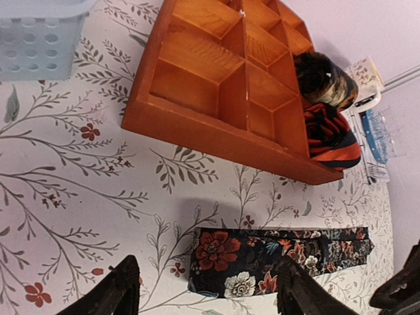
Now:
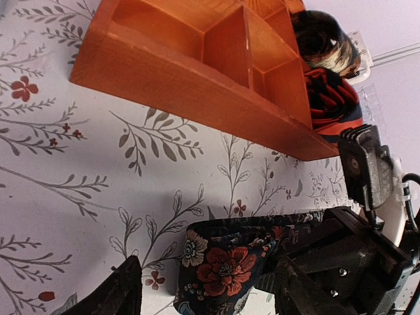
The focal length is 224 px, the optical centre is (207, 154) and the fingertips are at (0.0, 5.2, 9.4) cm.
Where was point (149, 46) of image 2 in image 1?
[174, 109]
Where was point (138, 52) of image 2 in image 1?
[167, 113]
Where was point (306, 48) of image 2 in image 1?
[311, 85]
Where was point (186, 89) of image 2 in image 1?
[200, 134]
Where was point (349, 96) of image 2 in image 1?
[342, 126]
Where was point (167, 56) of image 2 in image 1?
[186, 114]
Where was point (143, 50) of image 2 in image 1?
[170, 112]
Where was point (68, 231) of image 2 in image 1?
[119, 227]
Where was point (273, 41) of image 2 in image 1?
[275, 86]
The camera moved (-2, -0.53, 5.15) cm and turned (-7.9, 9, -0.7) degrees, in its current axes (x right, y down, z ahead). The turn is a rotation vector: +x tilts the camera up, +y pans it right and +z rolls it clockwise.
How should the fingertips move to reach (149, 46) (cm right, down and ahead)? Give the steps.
Same point in image 1: (174, 109)
Lens distortion: too large to triangulate
Estimated depth ≈ 8.1 cm
Right of the camera ≈ -2.3 cm
Down from the camera ≈ -4.3 cm
From the fingertips = (right, down, depth) − fingertips = (-2.3, -4.3, 8.1) − (0.0, 5.2, 9.4) = (-2.3, -9.5, -1.3) cm
If I closed now, would that point be between the fingertips? no
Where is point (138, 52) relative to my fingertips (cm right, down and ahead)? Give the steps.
Same point in image 1: (167, 113)
Lens distortion: too large to triangulate
Estimated depth ≈ 8.2 cm
Right of the camera ≈ -2.8 cm
Down from the camera ≈ -4.1 cm
From the fingertips = (right, down, depth) − fingertips = (-2.8, -4.1, 8.2) − (0.0, 5.2, 9.4) = (-2.8, -9.3, -1.2) cm
If I closed now, would that point be between the fingertips? no
